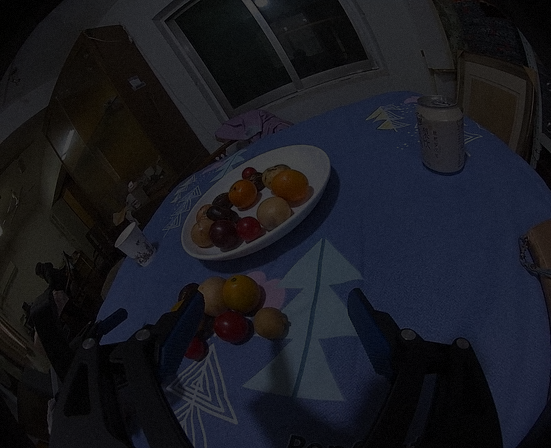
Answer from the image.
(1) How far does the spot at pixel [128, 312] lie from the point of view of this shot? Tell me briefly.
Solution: Around 315 mm.
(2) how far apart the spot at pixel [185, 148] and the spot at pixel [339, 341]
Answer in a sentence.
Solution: That's roughly 1465 mm.
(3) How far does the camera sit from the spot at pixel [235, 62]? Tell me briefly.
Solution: Depth: 1085 mm.
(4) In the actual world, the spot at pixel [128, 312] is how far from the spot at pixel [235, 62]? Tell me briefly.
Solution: Straight line: 1543 mm.
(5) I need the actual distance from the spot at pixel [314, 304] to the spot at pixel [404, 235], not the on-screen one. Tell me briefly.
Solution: About 110 mm.
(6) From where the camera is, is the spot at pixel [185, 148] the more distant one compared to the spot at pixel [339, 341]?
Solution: yes
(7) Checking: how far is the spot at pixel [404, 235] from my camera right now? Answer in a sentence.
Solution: Its depth is about 181 mm.
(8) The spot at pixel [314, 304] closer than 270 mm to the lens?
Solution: yes
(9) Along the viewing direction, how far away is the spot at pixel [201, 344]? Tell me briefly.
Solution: 195 mm from the camera.
